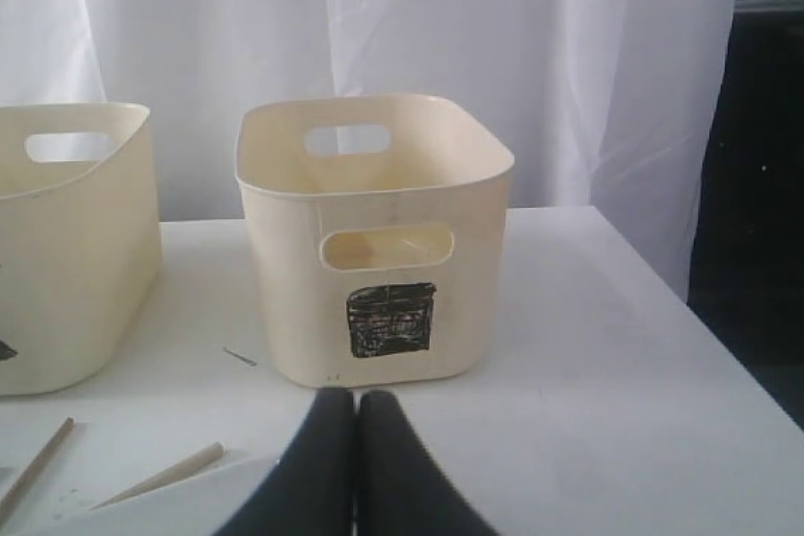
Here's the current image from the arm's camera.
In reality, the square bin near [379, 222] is 5.9 in wide.
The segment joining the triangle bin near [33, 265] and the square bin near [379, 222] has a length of 8.3 in.
